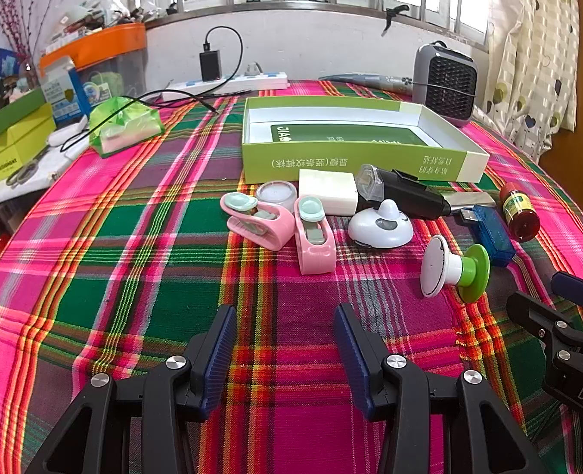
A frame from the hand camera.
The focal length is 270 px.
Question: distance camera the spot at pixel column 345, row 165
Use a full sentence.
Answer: From the lens, the spot at pixel column 345, row 165 is about 20.1 centimetres away.

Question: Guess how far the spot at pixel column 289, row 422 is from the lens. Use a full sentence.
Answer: From where the picture was taken, the spot at pixel column 289, row 422 is about 8.8 centimetres away.

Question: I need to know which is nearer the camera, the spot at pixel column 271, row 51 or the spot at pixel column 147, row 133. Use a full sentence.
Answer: Of the two, the spot at pixel column 271, row 51 and the spot at pixel column 147, row 133, the one nearest the camera is the spot at pixel column 147, row 133.

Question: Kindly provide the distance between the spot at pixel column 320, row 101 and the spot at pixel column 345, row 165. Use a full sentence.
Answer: distance from the spot at pixel column 320, row 101 to the spot at pixel column 345, row 165 is roughly 14.5 centimetres

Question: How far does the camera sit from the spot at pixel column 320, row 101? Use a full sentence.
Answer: The camera's distance to the spot at pixel column 320, row 101 comes out to 29.6 centimetres.

